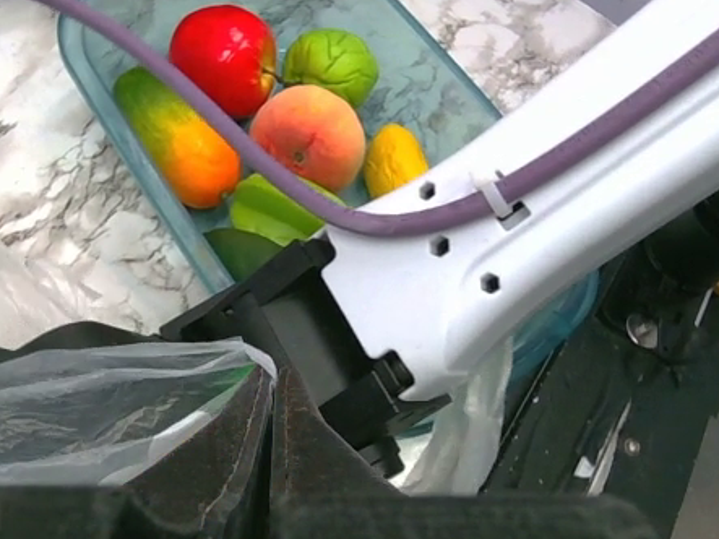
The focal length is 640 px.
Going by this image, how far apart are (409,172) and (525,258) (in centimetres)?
28.9

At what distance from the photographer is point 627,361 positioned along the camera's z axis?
496mm

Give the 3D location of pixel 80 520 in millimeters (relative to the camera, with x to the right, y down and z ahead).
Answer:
(-14, 13, 31)

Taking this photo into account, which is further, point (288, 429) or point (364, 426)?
point (364, 426)

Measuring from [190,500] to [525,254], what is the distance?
131 millimetres

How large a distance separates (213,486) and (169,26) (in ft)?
1.60

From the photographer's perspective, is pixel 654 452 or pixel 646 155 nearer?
pixel 646 155

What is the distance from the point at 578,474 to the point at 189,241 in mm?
302

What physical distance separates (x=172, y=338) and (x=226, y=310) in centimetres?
2.5

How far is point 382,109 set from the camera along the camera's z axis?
55.3cm

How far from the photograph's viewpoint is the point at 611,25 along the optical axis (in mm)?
729

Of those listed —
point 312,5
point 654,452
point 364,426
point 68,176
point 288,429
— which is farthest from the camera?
point 312,5

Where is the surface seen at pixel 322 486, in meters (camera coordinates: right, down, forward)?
(-0.005, 0.027, 0.078)

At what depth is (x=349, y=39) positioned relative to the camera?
1.581ft

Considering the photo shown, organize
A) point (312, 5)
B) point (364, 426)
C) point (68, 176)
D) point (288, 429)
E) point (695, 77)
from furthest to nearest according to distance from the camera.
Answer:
point (312, 5) → point (68, 176) → point (364, 426) → point (695, 77) → point (288, 429)

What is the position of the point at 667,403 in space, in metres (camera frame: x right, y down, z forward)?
(0.229, 0.100, 0.487)

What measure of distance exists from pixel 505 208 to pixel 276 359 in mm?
83

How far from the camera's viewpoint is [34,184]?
0.41 meters

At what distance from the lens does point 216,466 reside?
85mm

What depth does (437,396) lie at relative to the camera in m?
0.20

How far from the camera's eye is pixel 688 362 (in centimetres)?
51.3

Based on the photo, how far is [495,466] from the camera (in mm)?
422

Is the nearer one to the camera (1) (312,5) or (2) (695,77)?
(2) (695,77)
